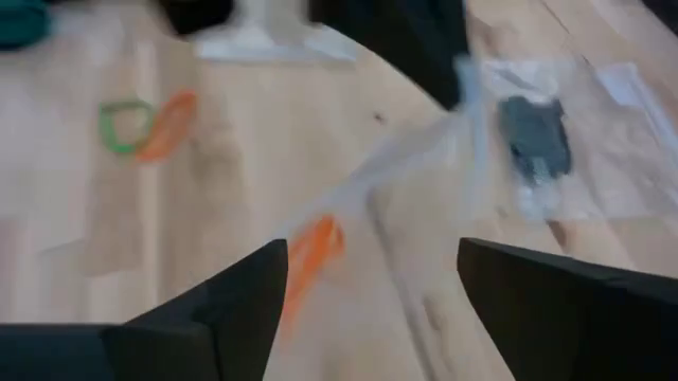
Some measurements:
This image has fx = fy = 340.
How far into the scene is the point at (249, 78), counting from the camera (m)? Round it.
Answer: Depth: 0.34 m.
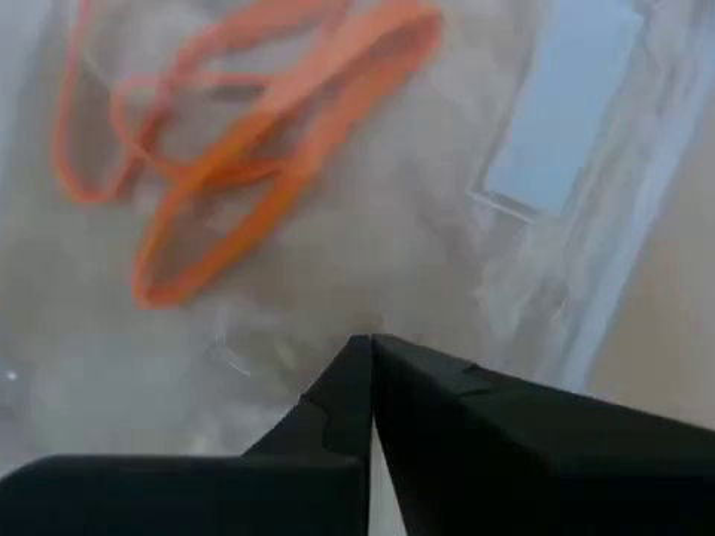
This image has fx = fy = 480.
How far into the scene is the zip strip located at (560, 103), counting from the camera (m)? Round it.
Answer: Depth: 0.11 m.
